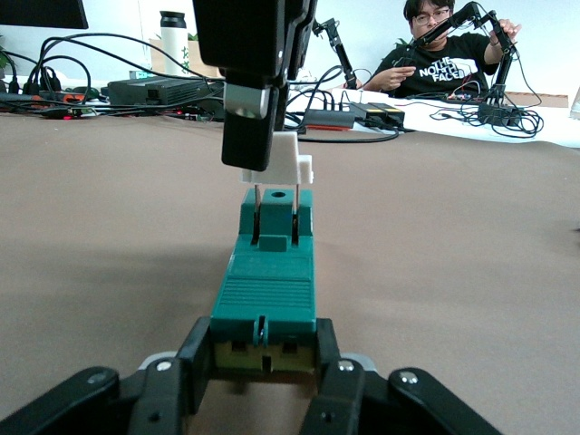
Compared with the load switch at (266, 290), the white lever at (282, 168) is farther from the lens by 3.4 cm.
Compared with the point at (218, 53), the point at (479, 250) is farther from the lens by 12.1 cm.
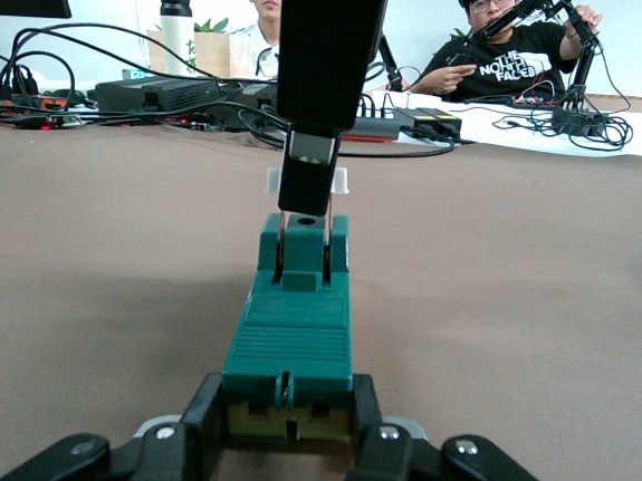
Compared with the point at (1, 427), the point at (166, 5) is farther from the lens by 80.6 cm.
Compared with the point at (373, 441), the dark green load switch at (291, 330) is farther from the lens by 4.7 cm.
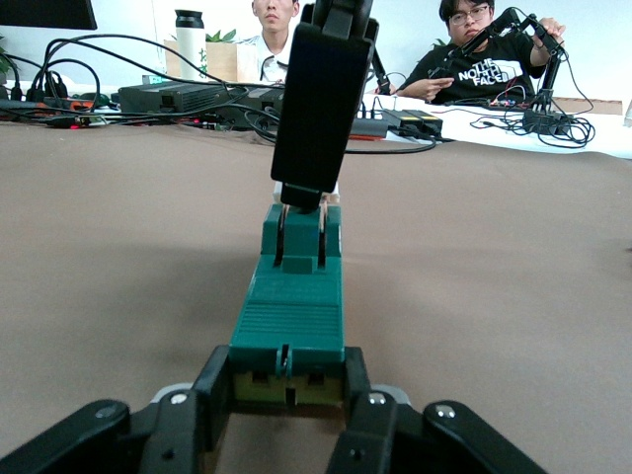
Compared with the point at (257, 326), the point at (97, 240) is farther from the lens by 12.3 cm.
